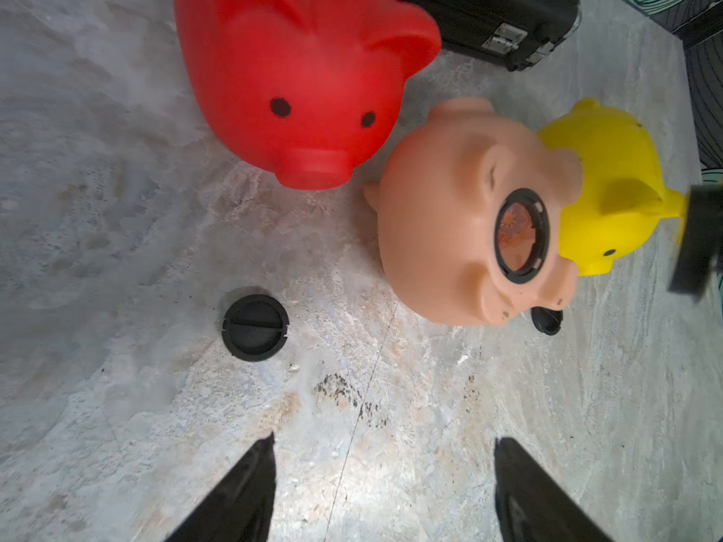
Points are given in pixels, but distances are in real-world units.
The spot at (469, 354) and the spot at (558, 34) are 27.0 cm apart.
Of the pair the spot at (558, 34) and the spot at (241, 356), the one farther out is the spot at (558, 34).
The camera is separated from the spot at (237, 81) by 12.3 cm.
